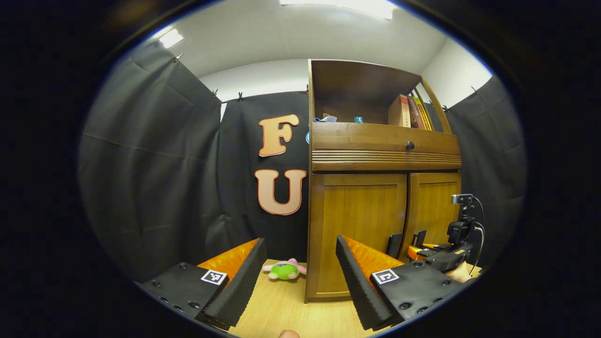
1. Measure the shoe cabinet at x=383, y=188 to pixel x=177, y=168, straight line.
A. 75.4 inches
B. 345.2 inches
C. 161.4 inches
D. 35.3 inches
D.
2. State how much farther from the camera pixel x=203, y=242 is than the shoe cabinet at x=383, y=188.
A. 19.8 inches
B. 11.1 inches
B.
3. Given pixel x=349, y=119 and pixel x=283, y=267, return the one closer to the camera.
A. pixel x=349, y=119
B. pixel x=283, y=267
B.
